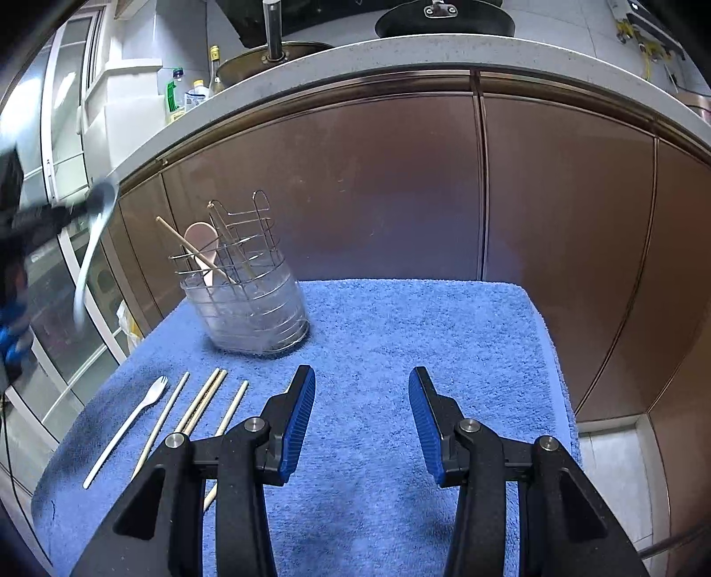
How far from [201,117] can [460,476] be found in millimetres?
516

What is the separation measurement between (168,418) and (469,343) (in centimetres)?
33.6

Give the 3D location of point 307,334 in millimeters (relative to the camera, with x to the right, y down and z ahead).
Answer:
(-65, 39, 322)

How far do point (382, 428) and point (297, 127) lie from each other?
14.54 inches

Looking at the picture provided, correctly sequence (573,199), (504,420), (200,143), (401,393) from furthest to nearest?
(200,143)
(573,199)
(401,393)
(504,420)

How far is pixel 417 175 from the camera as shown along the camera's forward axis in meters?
0.313

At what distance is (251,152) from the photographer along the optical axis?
342mm

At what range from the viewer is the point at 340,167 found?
1.085 ft

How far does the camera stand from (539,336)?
0.256m

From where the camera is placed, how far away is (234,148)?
0.341 m

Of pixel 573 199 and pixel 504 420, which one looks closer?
pixel 504 420

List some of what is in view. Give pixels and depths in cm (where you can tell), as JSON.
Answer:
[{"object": "wire utensil holder", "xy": [249, 292]}, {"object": "white fork", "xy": [151, 395], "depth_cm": 24.5}, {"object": "towel", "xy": [400, 337], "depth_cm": 29.4}, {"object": "pink spoon", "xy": [202, 248]}]

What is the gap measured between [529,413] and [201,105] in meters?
0.582

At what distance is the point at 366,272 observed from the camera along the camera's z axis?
1.353 ft

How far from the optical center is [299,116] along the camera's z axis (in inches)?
11.76

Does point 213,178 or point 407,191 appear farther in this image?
point 213,178

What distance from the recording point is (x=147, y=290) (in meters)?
0.627

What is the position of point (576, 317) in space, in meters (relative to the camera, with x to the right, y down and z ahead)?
(0.350, 0.024, 0.347)
